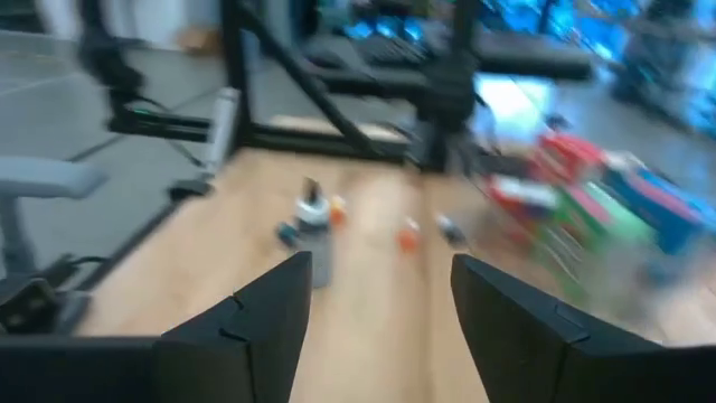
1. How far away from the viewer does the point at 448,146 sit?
60.6 cm
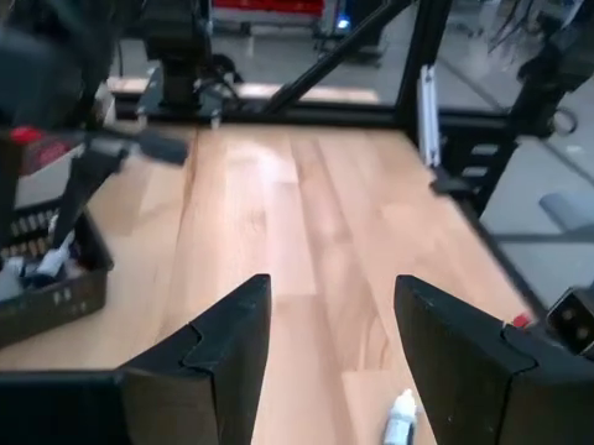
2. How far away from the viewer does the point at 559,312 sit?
34.1 cm
